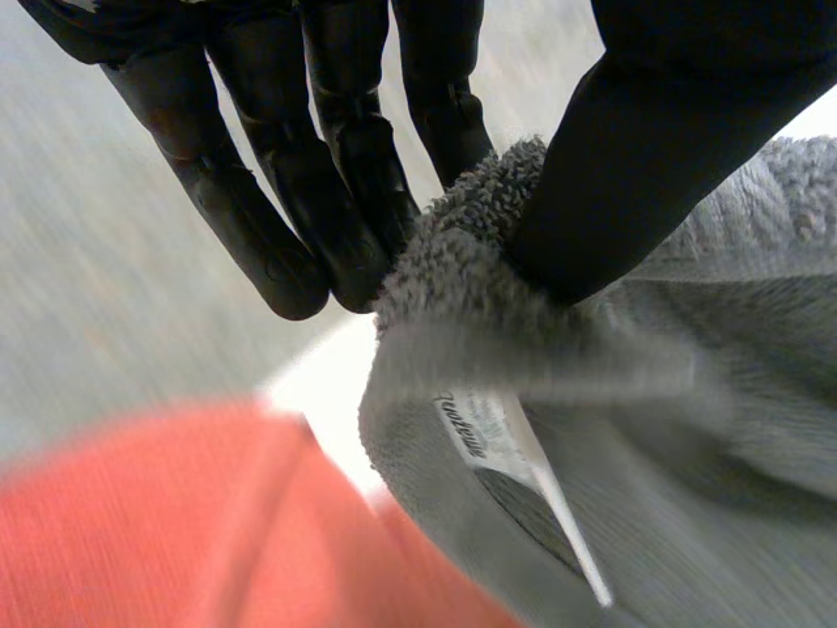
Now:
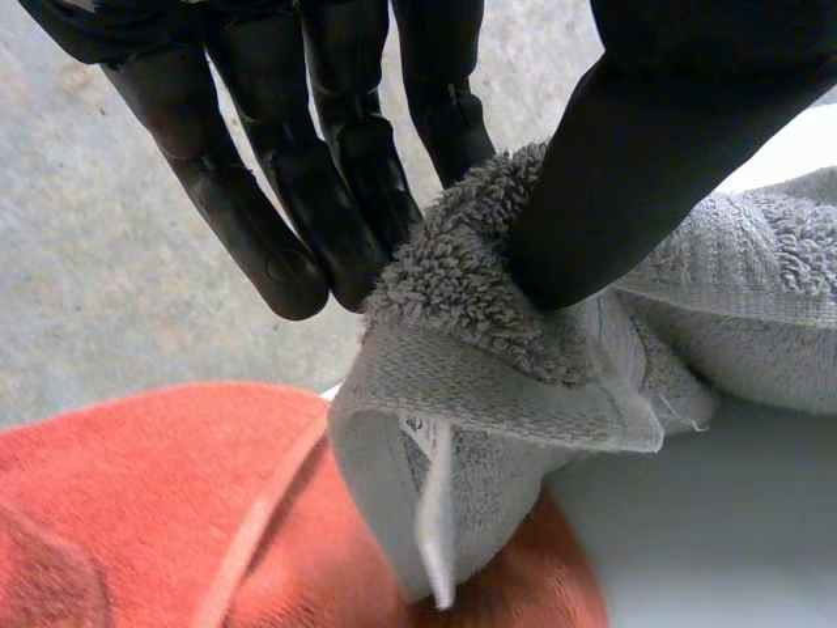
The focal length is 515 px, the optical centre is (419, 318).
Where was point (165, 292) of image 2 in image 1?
[95, 303]
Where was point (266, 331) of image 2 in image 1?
[211, 336]
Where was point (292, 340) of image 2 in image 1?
[244, 342]
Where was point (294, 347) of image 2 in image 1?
[246, 348]
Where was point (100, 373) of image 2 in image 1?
[32, 397]
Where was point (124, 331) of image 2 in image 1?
[55, 350]
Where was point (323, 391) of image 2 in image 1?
[280, 388]
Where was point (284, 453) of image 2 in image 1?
[241, 497]
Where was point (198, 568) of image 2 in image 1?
out of view
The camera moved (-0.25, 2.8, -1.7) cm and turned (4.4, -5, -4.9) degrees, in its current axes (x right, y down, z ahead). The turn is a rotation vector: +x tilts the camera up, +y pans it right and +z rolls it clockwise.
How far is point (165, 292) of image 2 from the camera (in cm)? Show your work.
Same point in image 1: (95, 303)
Lens distortion: small
Without the rotation = (95, 303) rotated by (-4.4, 5, 4.9) degrees = (156, 318)
Parallax in y = 318 - 292 = 26 px
Pixels from centre = 318 - 318 = 0 px
Depth = (focal length · move down - pixels from centre · move ahead) / parallax = (515 · 2.8 - 0 · (-1.7)) / 26 = (1442 - 0) / 26 = 1442 / 26 = 55.5 cm
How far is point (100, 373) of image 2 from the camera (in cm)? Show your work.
Same point in image 1: (32, 397)
Lens distortion: small
Without the rotation = (32, 397) rotated by (-4.4, 5, 4.9) degrees = (88, 402)
Parallax in y = 402 - 373 = 29 px
Pixels from centre = 402 - 318 = 84 px
Depth = (focal length · move down - pixels from centre · move ahead) / parallax = (515 · 2.8 - 84 · (-1.7)) / 29 = (1442 - (-142.8)) / 29 = 1584.8 / 29 = 54.6 cm
